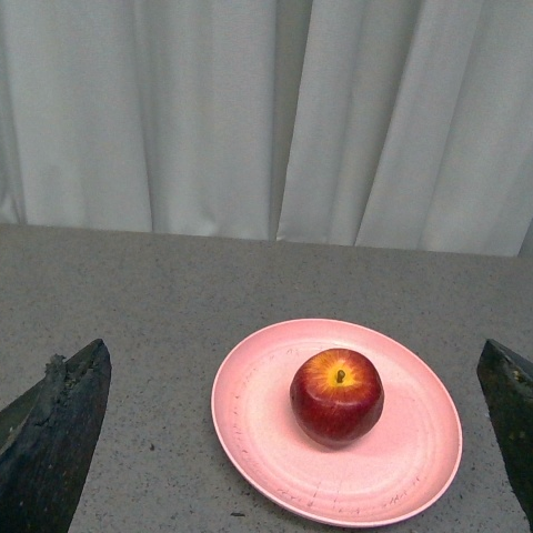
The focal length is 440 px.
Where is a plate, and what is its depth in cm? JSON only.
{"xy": [376, 482], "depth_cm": 37.0}
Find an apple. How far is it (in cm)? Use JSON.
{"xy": [337, 388], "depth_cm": 36.6}
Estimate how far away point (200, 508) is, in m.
0.348
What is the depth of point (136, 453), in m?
0.385
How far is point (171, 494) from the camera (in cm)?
35.6
